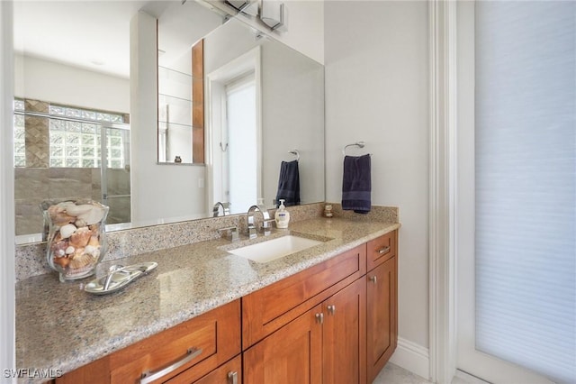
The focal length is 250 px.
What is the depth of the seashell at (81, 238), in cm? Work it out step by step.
Edges: (87, 227), (70, 245)
Real size ≈ 7.2 cm
Size in the image = √((87 − 70)² + (245 − 227)²) = 25 px
Distance from the camera = focal length × real size / size in the image = 250 × 7.2 / 25 = 72.0 cm
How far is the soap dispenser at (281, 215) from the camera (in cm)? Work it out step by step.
Edges: (282, 199), (282, 228)
Real size ≈ 17.5 cm
Size in the image = 228 − 199 = 29 px
Distance from the camera = focal length × real size / size in the image = 250 × 17.5 / 29 = 150.9 cm
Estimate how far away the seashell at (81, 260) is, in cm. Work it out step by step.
Edges: (68, 266), (94, 258)
Real size ≈ 7.7 cm
Size in the image = √((94 − 68)² + (266 − 258)²) = 27 px
Distance from the camera = focal length × real size / size in the image = 250 × 7.7 / 27 = 71.3 cm
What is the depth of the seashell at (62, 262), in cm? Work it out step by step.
Edges: (54, 261), (69, 261)
Real size ≈ 4.4 cm
Size in the image = 69 − 54 = 15 px
Distance from the camera = focal length × real size / size in the image = 250 × 4.4 / 15 = 73.3 cm
